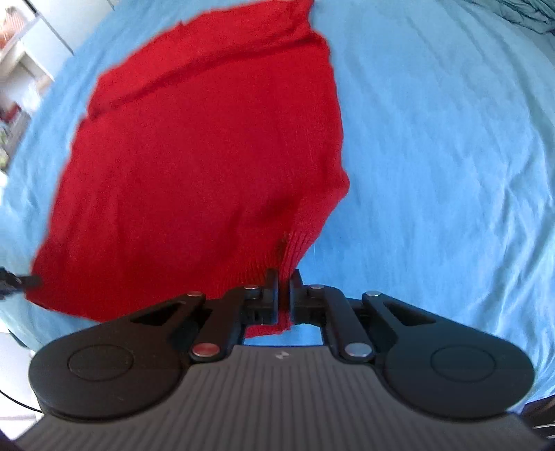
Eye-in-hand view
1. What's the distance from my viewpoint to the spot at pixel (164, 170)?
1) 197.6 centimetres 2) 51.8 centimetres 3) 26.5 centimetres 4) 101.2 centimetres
3
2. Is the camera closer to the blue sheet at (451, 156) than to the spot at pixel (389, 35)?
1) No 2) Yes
2
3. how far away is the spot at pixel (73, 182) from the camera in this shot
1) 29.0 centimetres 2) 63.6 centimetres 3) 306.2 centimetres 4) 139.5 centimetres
1
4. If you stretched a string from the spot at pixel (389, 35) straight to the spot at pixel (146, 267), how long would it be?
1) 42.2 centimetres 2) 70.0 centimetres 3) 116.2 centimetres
1
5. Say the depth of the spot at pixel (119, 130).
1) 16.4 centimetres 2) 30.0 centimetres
2
